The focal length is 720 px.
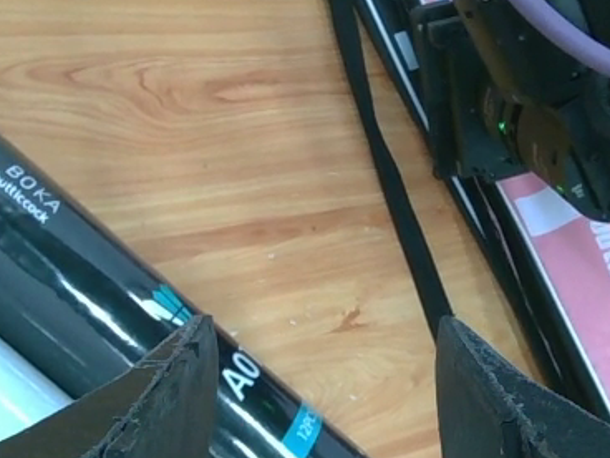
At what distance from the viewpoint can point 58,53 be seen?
1.342ft

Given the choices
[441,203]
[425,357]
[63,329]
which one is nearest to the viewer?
[63,329]

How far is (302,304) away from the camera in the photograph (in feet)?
1.352

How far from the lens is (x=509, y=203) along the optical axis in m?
0.435

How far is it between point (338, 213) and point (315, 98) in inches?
3.18

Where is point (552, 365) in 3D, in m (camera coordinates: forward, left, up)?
(0.441, -0.156, -0.086)

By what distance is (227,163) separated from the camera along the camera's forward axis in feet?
1.399

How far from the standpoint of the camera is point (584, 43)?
235 millimetres

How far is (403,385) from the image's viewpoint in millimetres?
418

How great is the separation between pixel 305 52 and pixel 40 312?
0.262 meters

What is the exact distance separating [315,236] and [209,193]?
6.8 centimetres

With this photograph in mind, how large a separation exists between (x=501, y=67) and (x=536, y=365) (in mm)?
250

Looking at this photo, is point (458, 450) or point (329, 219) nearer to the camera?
point (458, 450)

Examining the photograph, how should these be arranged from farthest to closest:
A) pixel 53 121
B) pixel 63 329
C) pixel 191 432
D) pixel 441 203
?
pixel 441 203
pixel 53 121
pixel 63 329
pixel 191 432

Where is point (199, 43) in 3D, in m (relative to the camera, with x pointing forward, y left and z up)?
(0.450, 0.065, 0.114)

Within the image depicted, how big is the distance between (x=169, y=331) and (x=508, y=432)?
23.8 cm

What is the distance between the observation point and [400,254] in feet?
1.485

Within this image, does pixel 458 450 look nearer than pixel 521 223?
Yes

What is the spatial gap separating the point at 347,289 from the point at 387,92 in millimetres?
152

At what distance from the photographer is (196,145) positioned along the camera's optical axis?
423mm

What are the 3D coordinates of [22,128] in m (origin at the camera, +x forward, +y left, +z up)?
(0.384, 0.149, 0.053)

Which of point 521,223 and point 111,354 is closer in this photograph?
point 111,354

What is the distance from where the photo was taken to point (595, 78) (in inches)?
10.17
